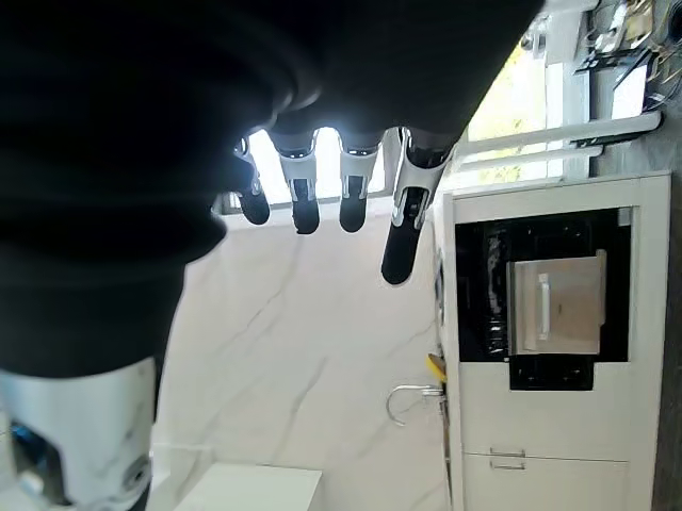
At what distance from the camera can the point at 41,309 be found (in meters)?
0.052

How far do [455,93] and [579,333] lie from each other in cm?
119.7

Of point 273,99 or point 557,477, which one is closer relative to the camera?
point 273,99

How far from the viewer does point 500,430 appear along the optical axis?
1415 millimetres

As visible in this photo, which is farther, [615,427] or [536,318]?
[615,427]

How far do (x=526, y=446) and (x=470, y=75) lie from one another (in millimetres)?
1734

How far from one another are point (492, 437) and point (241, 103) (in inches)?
67.25

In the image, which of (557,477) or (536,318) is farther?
(557,477)

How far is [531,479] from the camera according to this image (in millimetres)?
1417

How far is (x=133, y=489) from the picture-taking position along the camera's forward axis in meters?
0.070

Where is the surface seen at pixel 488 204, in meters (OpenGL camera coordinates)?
(0.624, 0.261, -1.294)

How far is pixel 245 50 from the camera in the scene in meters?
0.051

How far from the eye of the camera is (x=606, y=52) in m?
1.377

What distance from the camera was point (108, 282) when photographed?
0.054 m

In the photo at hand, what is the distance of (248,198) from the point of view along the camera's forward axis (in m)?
0.154

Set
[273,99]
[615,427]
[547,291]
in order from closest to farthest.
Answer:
1. [273,99]
2. [547,291]
3. [615,427]

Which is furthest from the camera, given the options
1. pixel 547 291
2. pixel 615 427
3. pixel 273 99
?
pixel 615 427

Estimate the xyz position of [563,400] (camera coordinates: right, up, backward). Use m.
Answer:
(0.945, -0.513, -1.345)

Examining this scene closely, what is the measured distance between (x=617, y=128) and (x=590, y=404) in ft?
3.441

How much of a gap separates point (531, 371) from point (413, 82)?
5.107 ft

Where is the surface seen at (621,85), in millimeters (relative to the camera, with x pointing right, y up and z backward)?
(1183, 752, -1332)

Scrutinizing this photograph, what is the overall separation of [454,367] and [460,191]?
0.719 meters

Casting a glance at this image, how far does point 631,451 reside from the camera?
4.321ft
